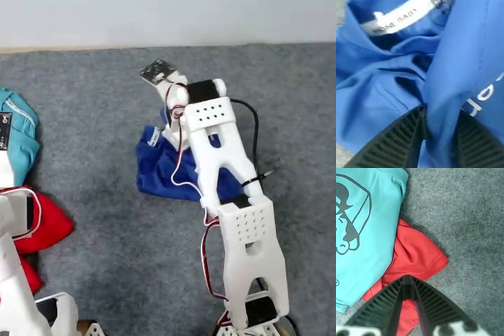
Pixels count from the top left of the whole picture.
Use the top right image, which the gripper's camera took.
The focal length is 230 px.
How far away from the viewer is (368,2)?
0.124 m

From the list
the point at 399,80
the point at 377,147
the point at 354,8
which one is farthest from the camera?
the point at 399,80

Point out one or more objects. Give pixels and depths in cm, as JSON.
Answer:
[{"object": "woven white neck label", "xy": [406, 5], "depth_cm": 12.4}, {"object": "blue shirt", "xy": [388, 82], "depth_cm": 14.2}]

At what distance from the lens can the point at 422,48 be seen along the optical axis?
136mm

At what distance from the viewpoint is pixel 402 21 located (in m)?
0.128

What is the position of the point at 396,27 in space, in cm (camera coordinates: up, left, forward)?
(3.1, 1.3, 13.0)

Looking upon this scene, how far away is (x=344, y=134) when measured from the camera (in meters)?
0.151

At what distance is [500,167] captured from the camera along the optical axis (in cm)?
8.3

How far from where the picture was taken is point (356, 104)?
0.147m

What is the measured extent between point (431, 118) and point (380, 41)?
0.172 feet

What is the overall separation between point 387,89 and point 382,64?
0.049 feet

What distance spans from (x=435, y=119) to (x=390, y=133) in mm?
24

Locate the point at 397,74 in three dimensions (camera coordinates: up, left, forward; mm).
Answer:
(6, 13, 141)

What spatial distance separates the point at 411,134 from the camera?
0.348 ft

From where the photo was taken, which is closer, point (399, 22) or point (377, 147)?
point (377, 147)

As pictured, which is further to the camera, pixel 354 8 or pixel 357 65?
pixel 357 65

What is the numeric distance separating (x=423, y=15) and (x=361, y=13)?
0.106 ft

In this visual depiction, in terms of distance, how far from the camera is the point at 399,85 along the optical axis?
0.465 ft
